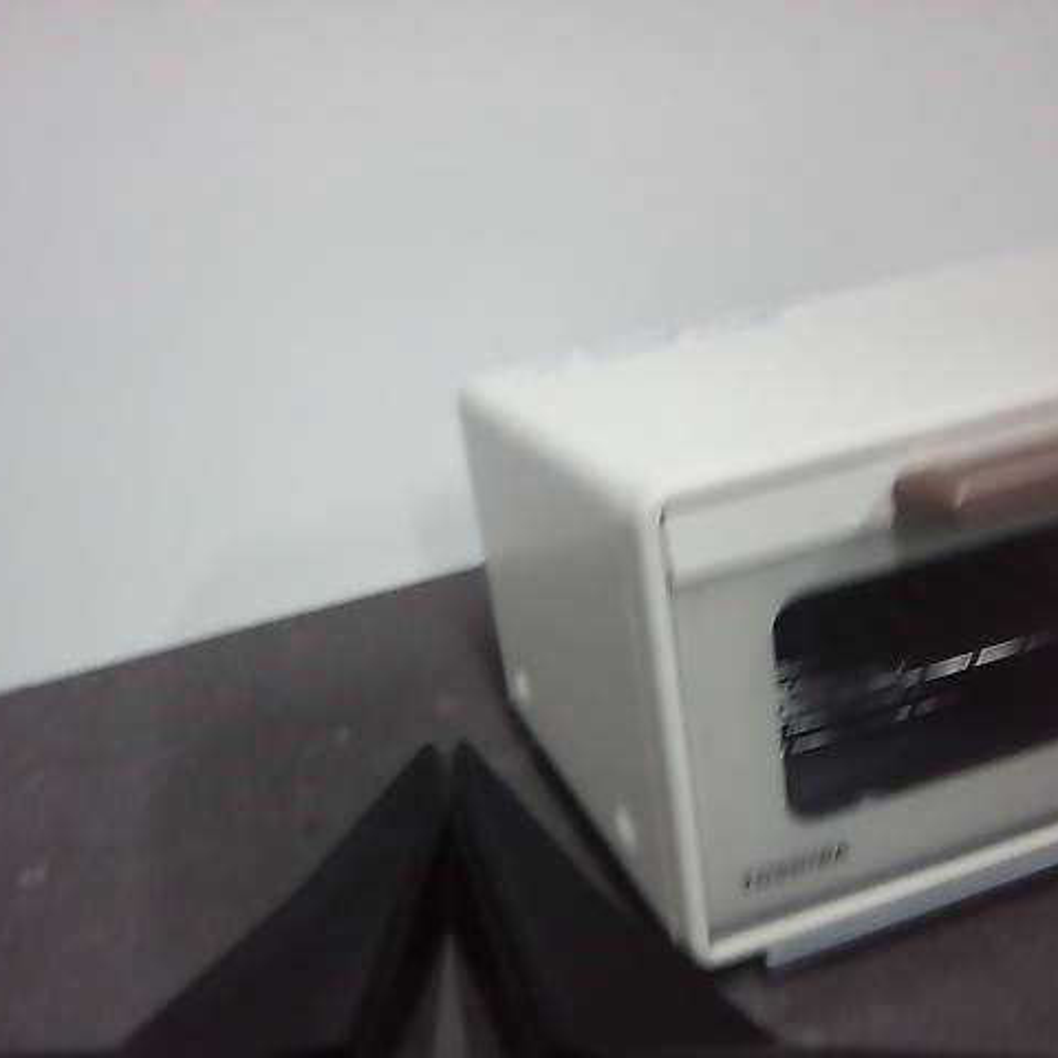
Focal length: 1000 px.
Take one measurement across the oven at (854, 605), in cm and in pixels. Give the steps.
Physical span: about 26.6 cm
Edge pixels: (787, 308), (923, 912)
Span in the image = sqrt((923 - 787)^2 + (912 - 308)^2) = 619 px
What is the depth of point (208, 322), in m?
0.69
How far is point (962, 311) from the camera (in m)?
0.42
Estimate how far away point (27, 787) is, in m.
0.60
